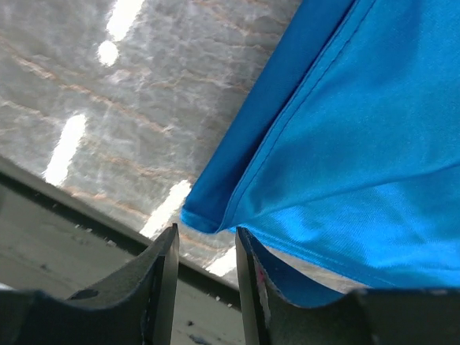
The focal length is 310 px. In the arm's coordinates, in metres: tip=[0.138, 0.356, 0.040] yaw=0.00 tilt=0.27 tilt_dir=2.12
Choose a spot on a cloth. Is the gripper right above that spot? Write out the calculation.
Cloth: at (337, 162)
Spot straight below the gripper: (210, 213)
Offset right in the picture ~ 0.056 m
Offset up in the picture ~ 0.036 m
Picture right, in the arm's axes = (cos(yaw), sin(yaw)) = (cos(0.00), sin(0.00)) = (1.000, 0.000)
Picture up, in the arm's axes = (-sin(yaw), cos(yaw)) = (0.000, 1.000)
Move = offset right * picture right + offset up * picture up = 0.056 * (1.000, 0.000) + 0.036 * (0.000, 1.000) = (0.056, 0.036) m
Goal = tip + move = (0.138, 0.356) + (0.056, 0.036) = (0.194, 0.392) m
Distance to move = sqrt(0.056**2 + 0.036**2) = 0.067 m
Lined up (within 0.02 m)? 0.067 >= 0.02, so no
